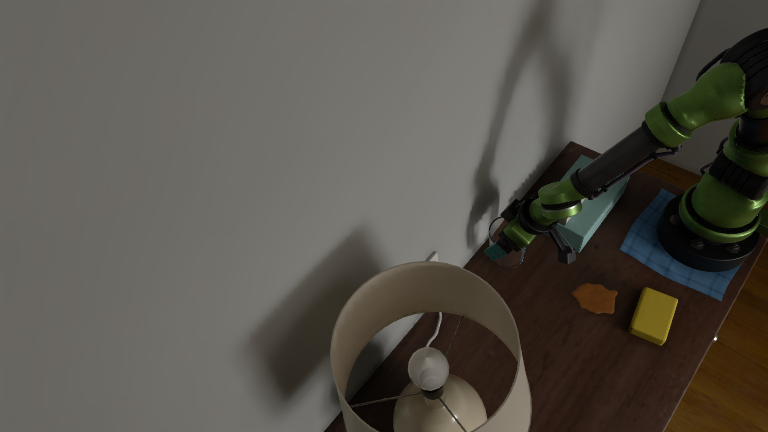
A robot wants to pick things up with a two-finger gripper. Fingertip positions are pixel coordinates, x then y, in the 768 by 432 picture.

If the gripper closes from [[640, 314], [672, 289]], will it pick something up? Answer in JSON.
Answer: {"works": false, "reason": "finger_hits_object"}

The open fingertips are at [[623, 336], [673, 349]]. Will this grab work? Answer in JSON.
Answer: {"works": false, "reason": "slips"}

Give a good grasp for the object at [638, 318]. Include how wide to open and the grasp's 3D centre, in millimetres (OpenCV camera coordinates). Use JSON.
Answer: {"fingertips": [[628, 308], [674, 327]], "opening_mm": 81, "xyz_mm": [502, 191, 921]}

